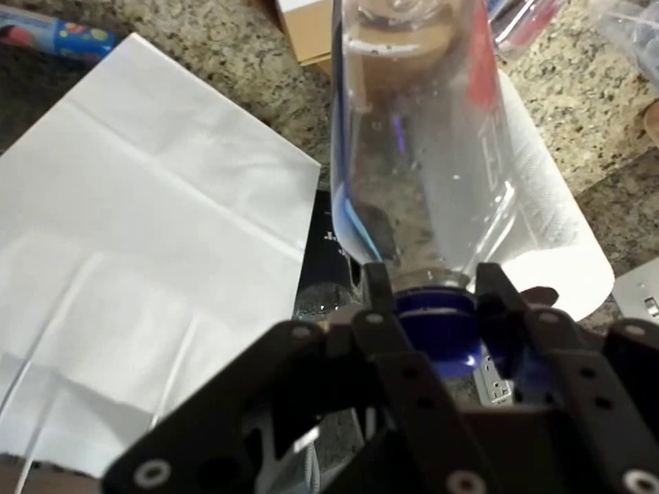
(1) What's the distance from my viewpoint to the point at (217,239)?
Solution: 41.0 centimeters
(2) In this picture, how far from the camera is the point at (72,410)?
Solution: 29.3 centimeters
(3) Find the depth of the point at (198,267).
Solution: 38.3 centimeters
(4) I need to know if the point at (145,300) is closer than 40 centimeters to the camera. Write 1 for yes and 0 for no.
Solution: 1
